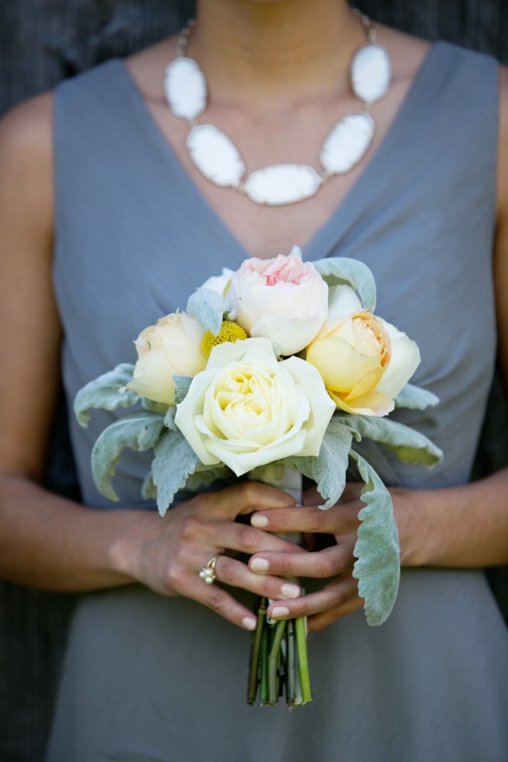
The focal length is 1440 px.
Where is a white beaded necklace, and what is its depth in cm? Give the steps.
Position in the image: (278, 176)
Endpoints: (187, 138), (373, 120)
Span in the image = √((373 - 187)² + (138 - 120)²) = 187 px
Physical span ≈ 13.7 cm
Distance from the camera = focal length · physical span / span in the image = 1440 · 13.7 / 187 = 105.5 cm
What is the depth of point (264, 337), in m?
0.83
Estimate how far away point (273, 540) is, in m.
0.90
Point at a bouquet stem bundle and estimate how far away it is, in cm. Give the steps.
Position in the image: (279, 660)
Endpoints: (265, 597), (288, 708)
Span in the image = √((288 - 265)² + (708 - 597)²) = 113 px
Physical span ≈ 7.0 cm
Distance from the camera = focal length · physical span / span in the image = 1440 · 7.0 / 113 = 89.2 cm
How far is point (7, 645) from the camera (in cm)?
124.8
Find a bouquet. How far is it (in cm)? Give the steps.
Position in the image: (271, 416)
Endpoints: (240, 268), (309, 698)
Span in the image = √((309 - 240)² + (698 - 268)²) = 436 px
Physical span ≈ 25.2 cm
Distance from the camera = focal length · physical span / span in the image = 1440 · 25.2 / 436 = 83.2 cm
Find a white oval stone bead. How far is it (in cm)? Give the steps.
Position in the image: (281, 184)
Endpoints: (244, 188), (320, 179)
Span in the image = √((320 - 244)² + (188 - 179)²) = 77 px
Physical span ≈ 5.6 cm
Distance from the camera = focal length · physical span / span in the image = 1440 · 5.6 / 77 = 104.7 cm
